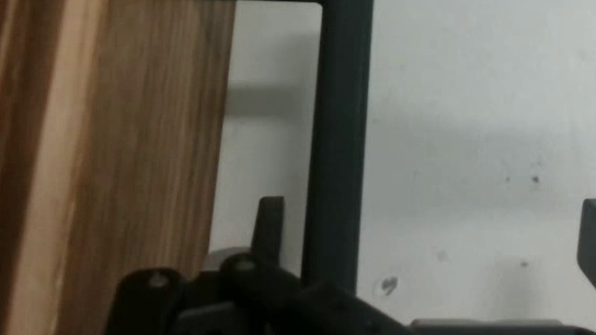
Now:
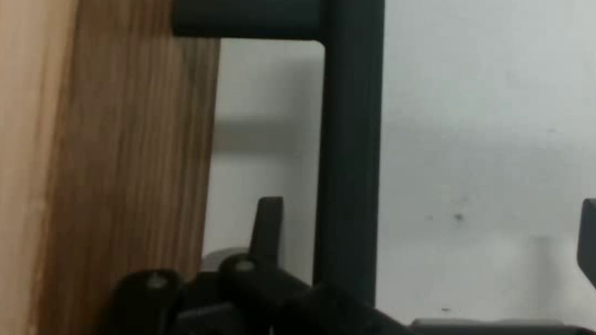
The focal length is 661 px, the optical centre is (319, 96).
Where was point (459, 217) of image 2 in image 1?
[534, 179]
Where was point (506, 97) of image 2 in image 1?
[578, 70]
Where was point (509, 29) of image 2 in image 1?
[581, 7]
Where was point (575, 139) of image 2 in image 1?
out of view
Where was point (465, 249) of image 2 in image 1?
[539, 208]
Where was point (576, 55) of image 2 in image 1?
out of view
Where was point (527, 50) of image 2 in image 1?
out of view
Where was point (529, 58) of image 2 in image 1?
out of view
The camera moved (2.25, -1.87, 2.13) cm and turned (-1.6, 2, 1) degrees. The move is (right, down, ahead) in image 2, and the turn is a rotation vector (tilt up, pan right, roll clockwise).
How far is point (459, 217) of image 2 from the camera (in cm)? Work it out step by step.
Same point in image 1: (534, 179)
Lens distortion: small
With the camera's turn undone = (534, 179) rotated by (1.6, -2, -1) degrees = (509, 156)
Disparity in y = 156 − 217 = -61 px
Pixels from centre = 156 − 96 = 60 px
Depth = (focal length × move down − pixels from centre × move ahead) ÷ disparity = (661 × (-1.87) − 60 × 2.13) ÷ (-61) = (-1236.07 − 127.8) ÷ (-61) = -1363.87 ÷ (-61) = 22.4 cm
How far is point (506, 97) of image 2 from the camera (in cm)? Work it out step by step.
Same point in image 1: (578, 70)
Lens distortion: small
With the camera's turn undone = (578, 70) rotated by (1.6, -2, -1) degrees = (551, 48)
Disparity in y = 48 − 97 = -49 px
Pixels from centre = 48 − 96 = -48 px
Depth = (focal length × move down − pixels from centre × move ahead) ÷ disparity = (661 × (-1.87) − (-48) × 2.13) ÷ (-49) = (-1236.07 − (-102.24)) ÷ (-49) = -1133.83 ÷ (-49) = 23.1 cm
